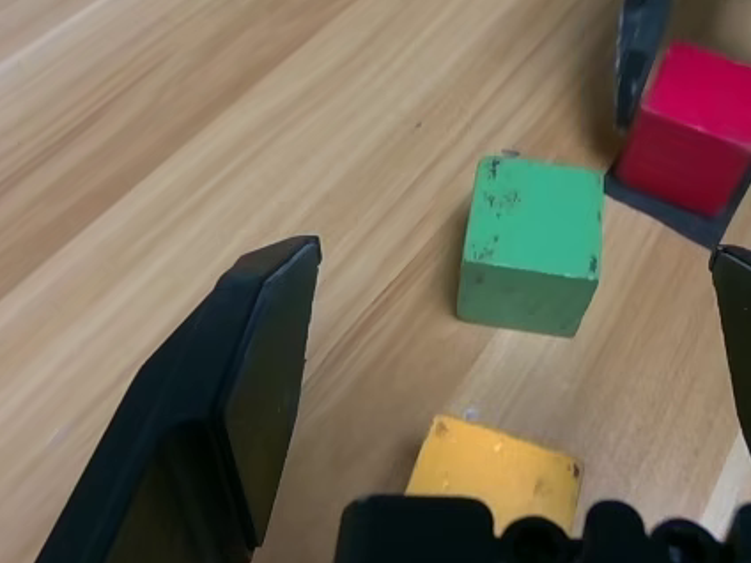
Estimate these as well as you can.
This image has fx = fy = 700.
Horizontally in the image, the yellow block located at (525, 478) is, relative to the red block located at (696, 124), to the left.
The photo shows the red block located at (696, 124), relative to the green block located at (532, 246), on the right.
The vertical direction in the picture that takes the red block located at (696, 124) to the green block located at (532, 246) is down.
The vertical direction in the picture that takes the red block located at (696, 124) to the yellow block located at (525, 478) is down.
